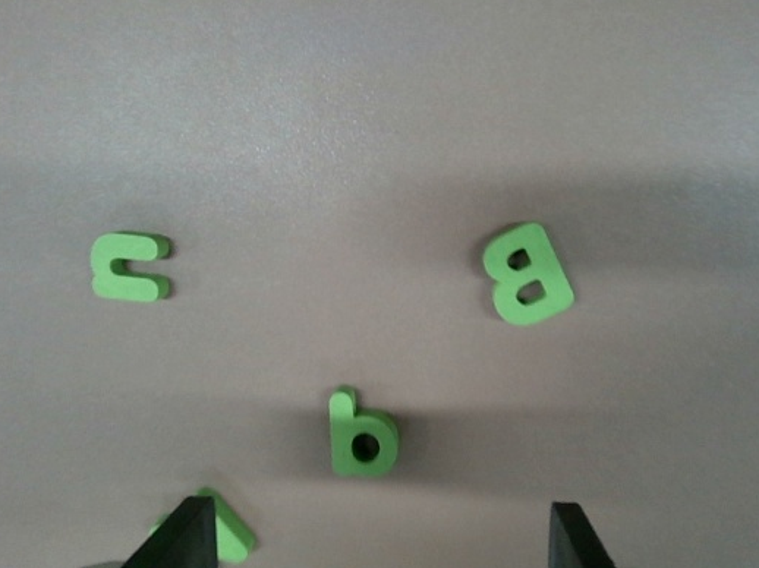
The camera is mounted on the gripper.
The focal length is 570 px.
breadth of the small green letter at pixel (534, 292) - 2.3 cm
